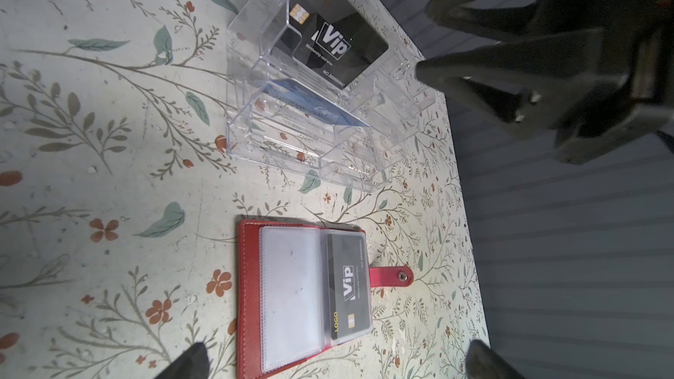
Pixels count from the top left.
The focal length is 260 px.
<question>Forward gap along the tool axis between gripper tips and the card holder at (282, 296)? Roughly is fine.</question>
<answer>Roughly 9 cm</answer>
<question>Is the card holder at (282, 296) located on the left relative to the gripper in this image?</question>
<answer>Yes</answer>
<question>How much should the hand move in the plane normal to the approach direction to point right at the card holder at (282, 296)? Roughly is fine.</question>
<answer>Left 4 cm / down 6 cm</answer>
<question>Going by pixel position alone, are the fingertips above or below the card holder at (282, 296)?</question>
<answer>Below</answer>
